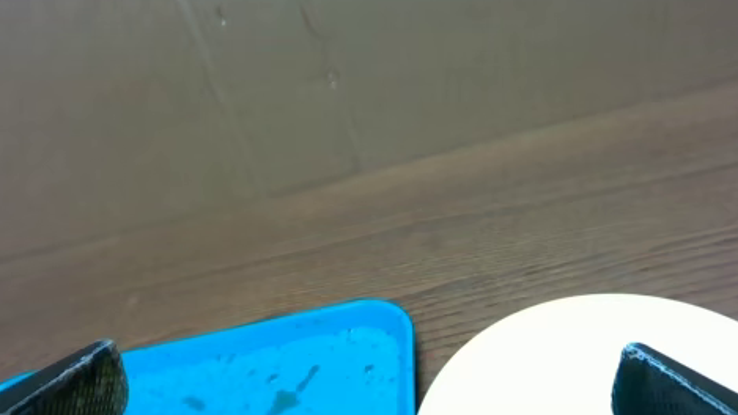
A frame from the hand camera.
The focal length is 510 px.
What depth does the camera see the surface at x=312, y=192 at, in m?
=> I'd estimate 0.661 meters.
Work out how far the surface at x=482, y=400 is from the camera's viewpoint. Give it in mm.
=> I'd estimate 289 millimeters.
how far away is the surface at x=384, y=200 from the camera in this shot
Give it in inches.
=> It's roughly 22.6 inches from the lens.
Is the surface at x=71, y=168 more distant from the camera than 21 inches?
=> yes
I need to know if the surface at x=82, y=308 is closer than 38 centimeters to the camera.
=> no
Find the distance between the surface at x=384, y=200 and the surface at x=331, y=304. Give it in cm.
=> roughly 16.8 centimeters
